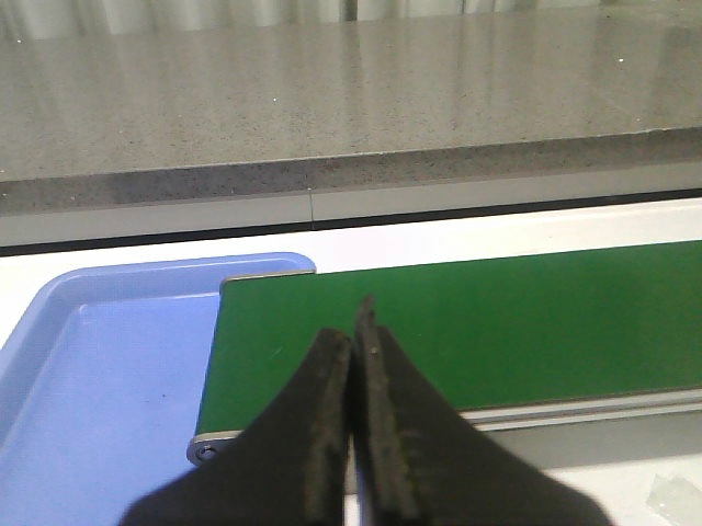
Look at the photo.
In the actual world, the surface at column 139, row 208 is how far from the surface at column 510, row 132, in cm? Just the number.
42.3
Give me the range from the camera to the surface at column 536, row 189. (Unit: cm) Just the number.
62.9
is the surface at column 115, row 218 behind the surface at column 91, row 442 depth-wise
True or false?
true
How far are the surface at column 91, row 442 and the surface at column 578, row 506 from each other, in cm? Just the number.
42.2
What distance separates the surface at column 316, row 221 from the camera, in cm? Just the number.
63.4
